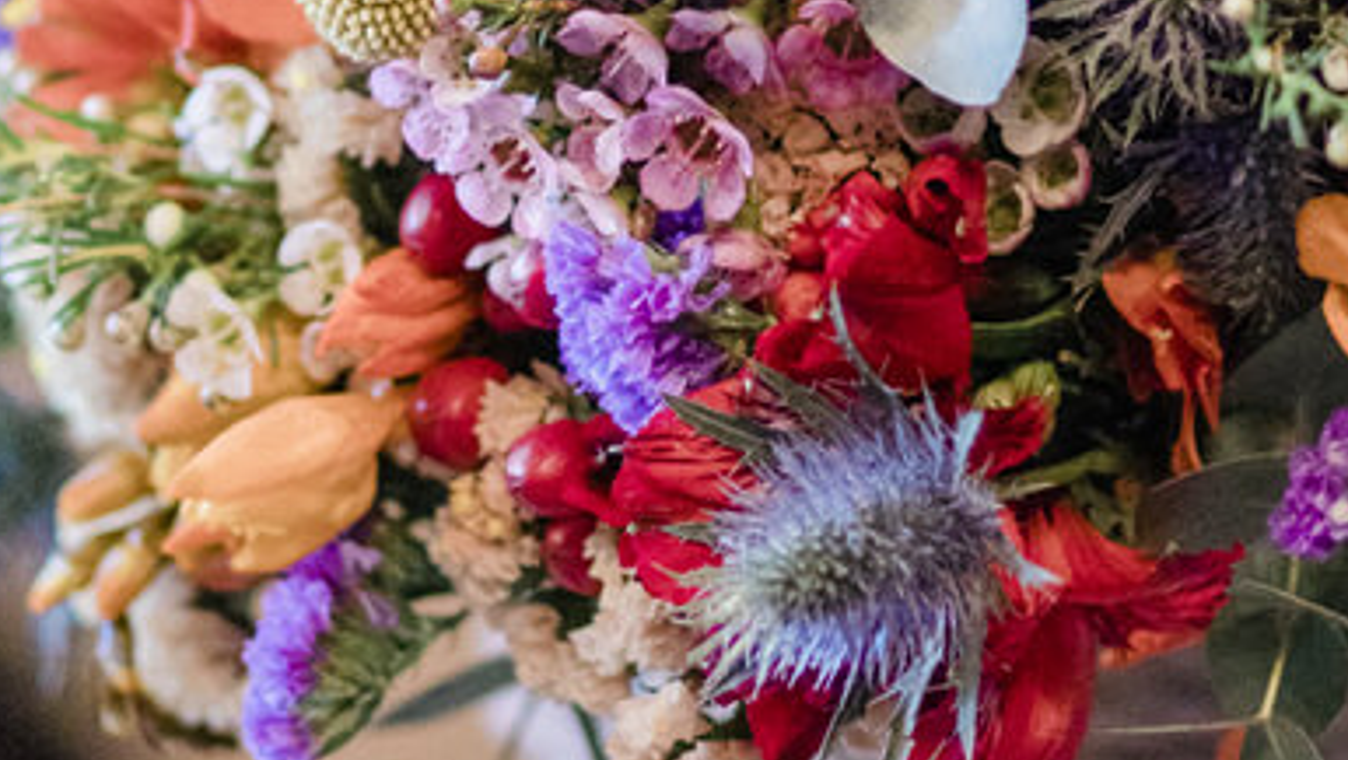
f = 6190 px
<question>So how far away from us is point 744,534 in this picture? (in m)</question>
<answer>Roughly 0.637 m</answer>
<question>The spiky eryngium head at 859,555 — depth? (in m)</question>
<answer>Roughly 0.632 m</answer>
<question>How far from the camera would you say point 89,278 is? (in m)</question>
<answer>Roughly 0.710 m</answer>
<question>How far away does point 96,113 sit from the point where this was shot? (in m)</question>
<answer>Roughly 0.723 m</answer>
